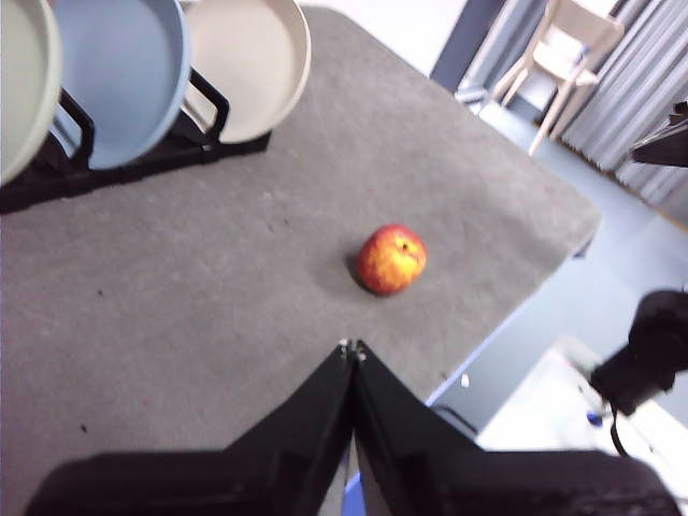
- Check whether the apple measures more than 100 millimeters from side to side.
- No.
- distance camera the green plate
- Roughly 404 millimeters.
